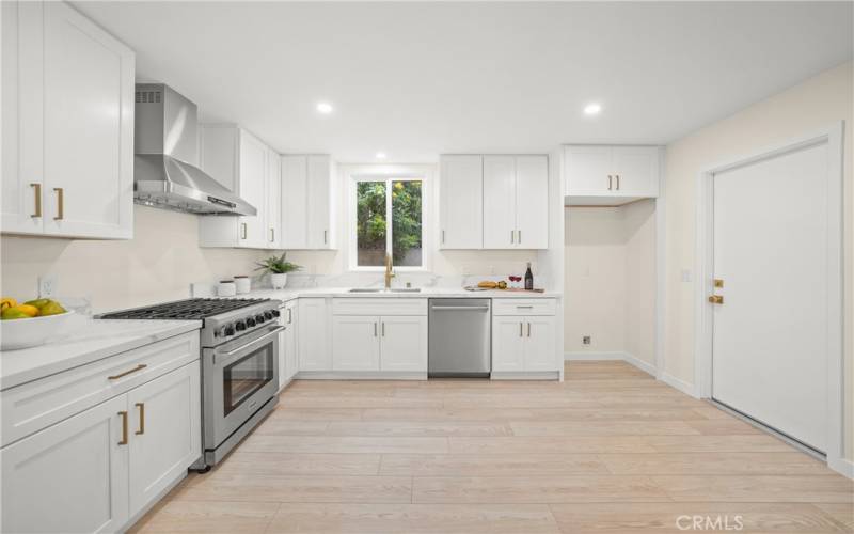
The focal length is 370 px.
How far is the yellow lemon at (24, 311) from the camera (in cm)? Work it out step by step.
Edges: (7, 312), (38, 310)
Physical span ≈ 13.0 cm
Span in the image = sqrt((38 - 7)^2 + (312 - 310)^2) = 31 px
Distance = focal length * physical span / span in the image = 370 * 13.0 / 31 = 155.2 cm
